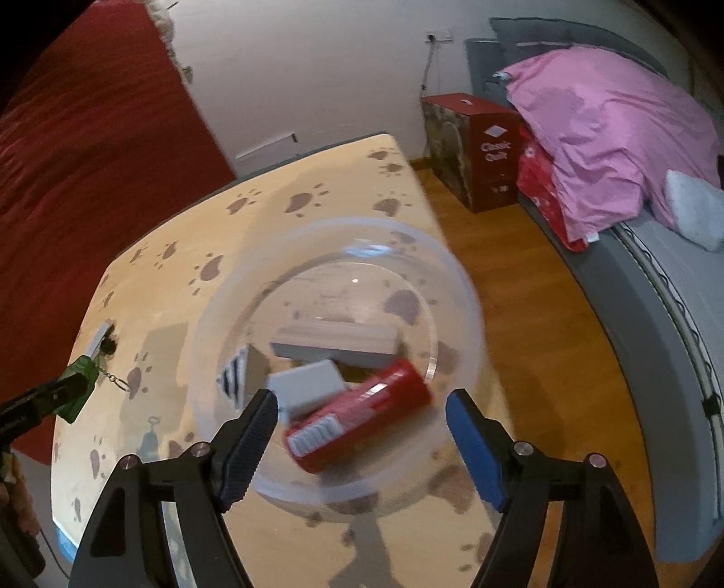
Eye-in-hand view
Of the spot at pixel (538,119) and the spot at pixel (313,254), the more remote from the camera is the spot at pixel (538,119).
Along the camera's viewing axis, the spot at pixel (187,367) is twenty-four centimetres out.
In camera coordinates, the spot at pixel (311,459) has a depth of fourteen centimetres.
From the camera's viewpoint, the closer of the spot at pixel (208,127) and the spot at pixel (275,516) is the spot at pixel (275,516).
From the lens, the spot at pixel (323,150) is about forty-two centimetres away.
